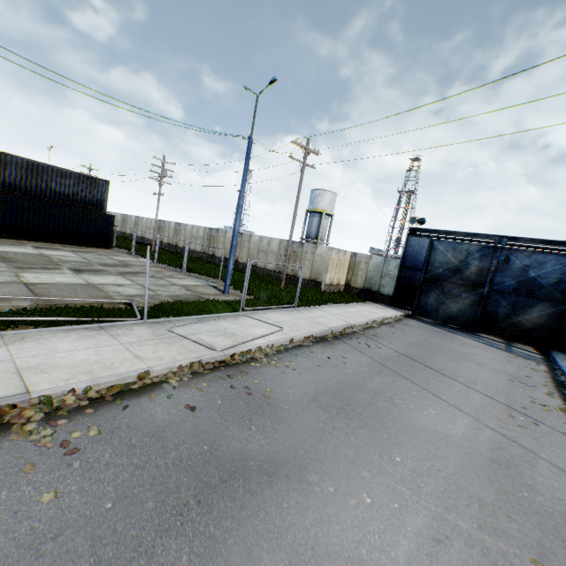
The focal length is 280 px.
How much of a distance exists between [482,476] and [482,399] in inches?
151

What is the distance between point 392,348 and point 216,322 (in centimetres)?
684

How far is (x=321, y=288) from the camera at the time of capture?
21594 millimetres

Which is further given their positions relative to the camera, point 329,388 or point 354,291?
point 354,291

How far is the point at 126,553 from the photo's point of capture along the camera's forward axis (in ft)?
8.66

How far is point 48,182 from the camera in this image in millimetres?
22578

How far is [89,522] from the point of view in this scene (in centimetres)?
285

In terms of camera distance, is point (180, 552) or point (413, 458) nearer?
point (180, 552)

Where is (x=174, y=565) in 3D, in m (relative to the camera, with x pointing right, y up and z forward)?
(-1.00, -2.61, 2.61)

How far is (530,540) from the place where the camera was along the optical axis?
141 inches

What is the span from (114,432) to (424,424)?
226 inches

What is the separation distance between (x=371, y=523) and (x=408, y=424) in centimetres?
276

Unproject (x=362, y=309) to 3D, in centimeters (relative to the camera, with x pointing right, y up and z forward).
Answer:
(501, -165, 1791)

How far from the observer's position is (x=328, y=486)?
383 cm

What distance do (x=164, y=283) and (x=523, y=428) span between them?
14397mm

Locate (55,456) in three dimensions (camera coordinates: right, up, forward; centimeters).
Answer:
(-283, -216, 352)

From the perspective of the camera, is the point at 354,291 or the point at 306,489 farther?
the point at 354,291

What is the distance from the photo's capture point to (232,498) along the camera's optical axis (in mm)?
3398

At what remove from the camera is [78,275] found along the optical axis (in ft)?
41.4

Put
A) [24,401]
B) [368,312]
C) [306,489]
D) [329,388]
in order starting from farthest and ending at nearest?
[368,312] > [329,388] > [24,401] > [306,489]

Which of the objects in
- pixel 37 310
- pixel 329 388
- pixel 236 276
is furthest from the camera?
pixel 236 276

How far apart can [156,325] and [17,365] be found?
135 inches

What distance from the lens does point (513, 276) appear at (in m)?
17.3
